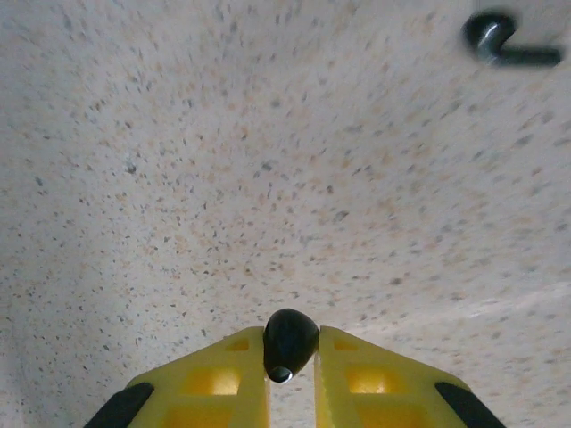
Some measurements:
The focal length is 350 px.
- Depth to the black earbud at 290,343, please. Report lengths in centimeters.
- roughly 7.9 centimeters
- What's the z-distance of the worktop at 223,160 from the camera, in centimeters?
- roughly 15.8 centimeters
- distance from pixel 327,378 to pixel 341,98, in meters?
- roughly 0.106 meters
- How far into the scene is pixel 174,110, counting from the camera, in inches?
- roughly 6.3 inches
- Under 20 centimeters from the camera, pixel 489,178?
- yes
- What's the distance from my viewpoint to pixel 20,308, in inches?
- roughly 8.9 inches
